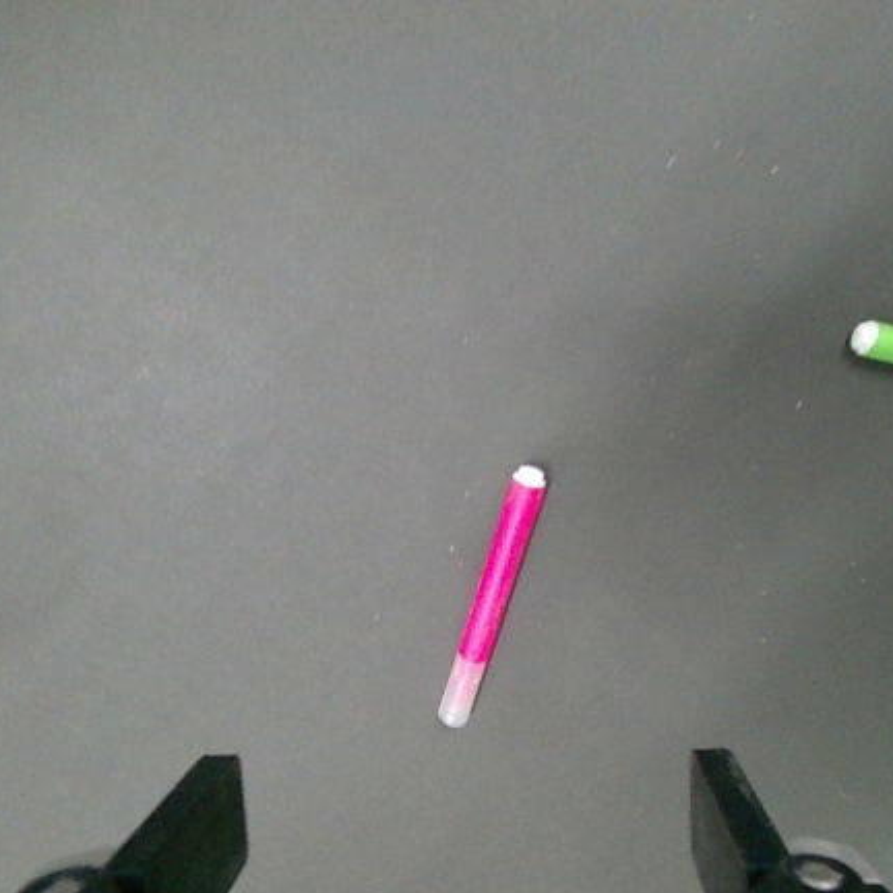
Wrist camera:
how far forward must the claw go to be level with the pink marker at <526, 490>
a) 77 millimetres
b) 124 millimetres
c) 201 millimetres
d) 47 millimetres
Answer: c) 201 millimetres
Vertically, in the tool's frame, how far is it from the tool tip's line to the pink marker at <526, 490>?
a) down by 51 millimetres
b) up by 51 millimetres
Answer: b) up by 51 millimetres
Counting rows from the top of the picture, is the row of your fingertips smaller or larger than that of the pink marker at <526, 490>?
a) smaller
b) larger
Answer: b) larger
